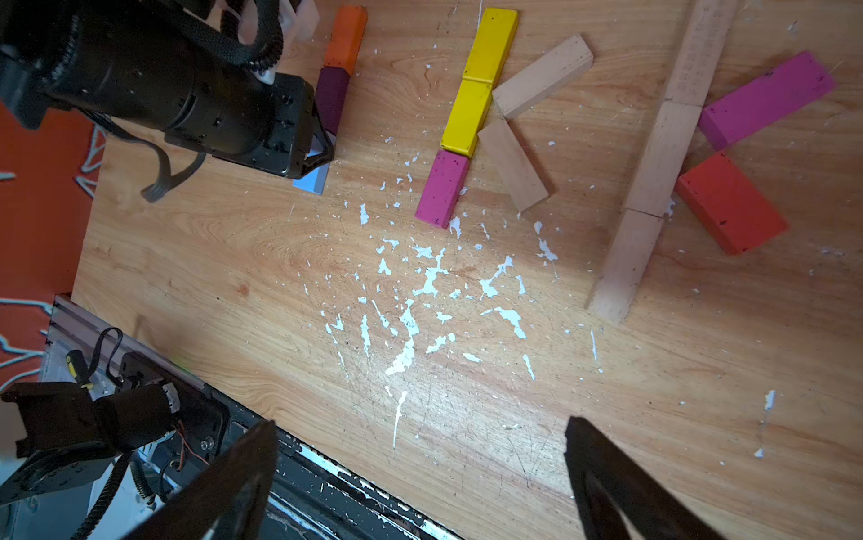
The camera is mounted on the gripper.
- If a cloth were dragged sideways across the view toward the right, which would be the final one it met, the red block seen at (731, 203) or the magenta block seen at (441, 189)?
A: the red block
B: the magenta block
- A: the red block
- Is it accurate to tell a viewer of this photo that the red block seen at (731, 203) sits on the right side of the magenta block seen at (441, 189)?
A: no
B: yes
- B: yes
